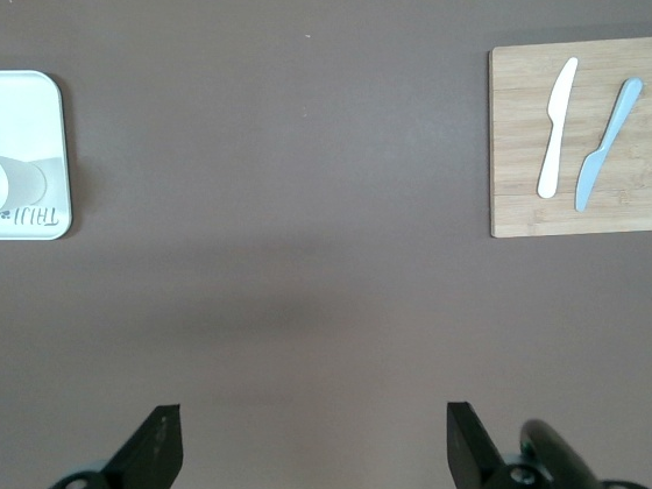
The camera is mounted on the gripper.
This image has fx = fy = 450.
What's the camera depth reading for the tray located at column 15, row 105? Approximately 23.8in
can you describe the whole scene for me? a plain grey-brown surface is seen from above, with a wooden board at the upper right holding a white knife and a light blue knife. at the left edge there's part of a white tray with a whitish, see-through cup-like item on it. two black gripper fingers poke in from the bottom.
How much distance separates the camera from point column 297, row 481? Approximately 25.9in
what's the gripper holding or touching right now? nothing, it's empty
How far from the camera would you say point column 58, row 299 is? Approximately 25.4in
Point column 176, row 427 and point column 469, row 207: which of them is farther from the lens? Point column 469, row 207
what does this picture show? it shows a mostly empty grey-brown surface with two knives on a wooden board, part of a white tray, and a robot gripper's black fingers at the bottom.
